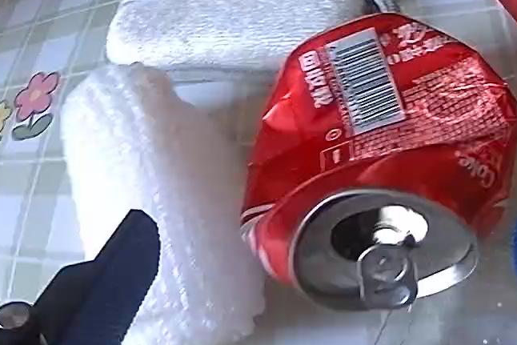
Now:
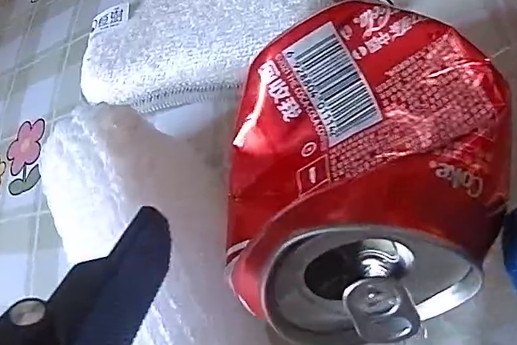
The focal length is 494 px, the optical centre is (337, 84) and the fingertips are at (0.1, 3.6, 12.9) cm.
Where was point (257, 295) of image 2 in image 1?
[282, 246]
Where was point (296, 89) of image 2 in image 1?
[331, 80]
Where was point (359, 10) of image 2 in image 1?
[399, 23]
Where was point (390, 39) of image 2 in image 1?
[422, 52]
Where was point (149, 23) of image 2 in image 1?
[183, 1]
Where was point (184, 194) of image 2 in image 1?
[205, 162]
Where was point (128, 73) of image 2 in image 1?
[157, 43]
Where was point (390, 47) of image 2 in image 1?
[421, 59]
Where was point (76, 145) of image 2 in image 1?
[108, 96]
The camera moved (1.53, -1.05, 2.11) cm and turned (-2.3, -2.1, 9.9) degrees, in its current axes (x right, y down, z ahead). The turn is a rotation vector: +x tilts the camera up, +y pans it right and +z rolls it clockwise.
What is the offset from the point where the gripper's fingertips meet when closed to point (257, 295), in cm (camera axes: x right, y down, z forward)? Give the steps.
Match in image 1: (282, 246)
Lens distortion: too large to triangulate
Depth ≈ 10.4 cm
Right of the camera ≈ -1.8 cm
Down from the camera ≈ 4.8 cm
Offset = (right, down, depth) − fingertips = (-1.8, 4.8, 10.4) − (0.1, 3.6, 12.9) = (-1.9, 1.2, -2.5) cm
Between the fingers? maybe
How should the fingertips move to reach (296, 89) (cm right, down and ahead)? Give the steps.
Match in image 1: (331, 80)
Lens distortion: small
With the camera's turn undone = (331, 80) rotated by (2.3, 2.1, -9.9) degrees = (347, 60)
Disparity in x = 347 − 296 = 51 px
Pixels from centre = 347 − 337 = 10 px
Depth = (focal length × move right − pixels from centre × move ahead) / disparity = (494 × 1.53 − 10 × 2.11) / 51 = (755.82 − 21.1) / 51 = 734.72 / 51 = 14.4 cm
Right of the camera = (x − centre x) × depth / focal length = (296 − 337) × 14.4 / 494 = -1.2 cm
Down from the camera = (y − centre y) × depth / focal length = (89 − 84) × 14.4 / 494 = 0.1 cm
Offset = (right, down, depth) − fingertips = (-1.2, 0.1, 14.4) − (0.1, 3.6, 12.9) = (-1.3, -3.5, 1.5) cm
Between the fingers? no
